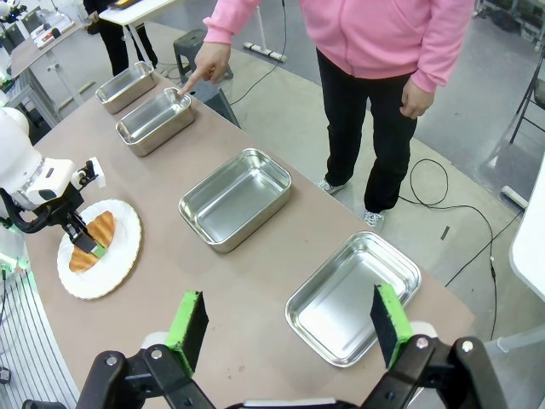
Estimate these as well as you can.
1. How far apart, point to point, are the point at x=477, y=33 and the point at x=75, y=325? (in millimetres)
3836 mm or so.
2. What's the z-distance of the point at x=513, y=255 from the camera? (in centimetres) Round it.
It's roughly 44 cm from the lens.
